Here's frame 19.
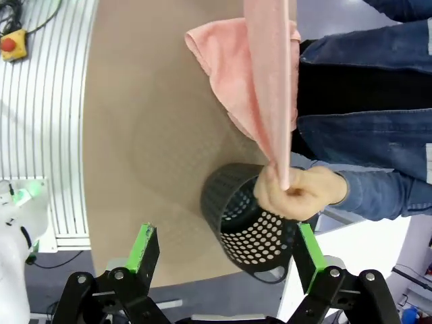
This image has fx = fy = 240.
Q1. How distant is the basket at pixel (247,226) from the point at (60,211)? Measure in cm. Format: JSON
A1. {"answer_cm": 57.2}

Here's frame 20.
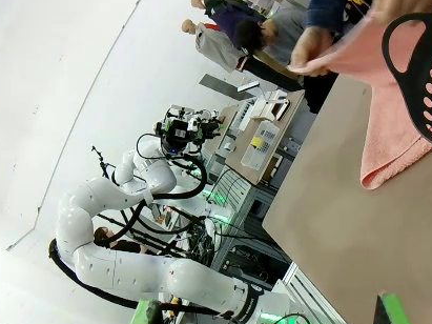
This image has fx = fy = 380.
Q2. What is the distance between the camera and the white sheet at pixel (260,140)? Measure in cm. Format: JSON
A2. {"answer_cm": 215.9}

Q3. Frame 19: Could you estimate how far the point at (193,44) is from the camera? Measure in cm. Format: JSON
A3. {"answer_cm": 57.1}

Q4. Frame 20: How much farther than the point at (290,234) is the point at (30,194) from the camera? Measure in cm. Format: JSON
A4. {"answer_cm": 283.2}

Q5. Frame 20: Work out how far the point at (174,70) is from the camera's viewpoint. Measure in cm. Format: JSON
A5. {"answer_cm": 381.7}

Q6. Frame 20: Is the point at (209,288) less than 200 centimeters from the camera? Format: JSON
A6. {"answer": true}

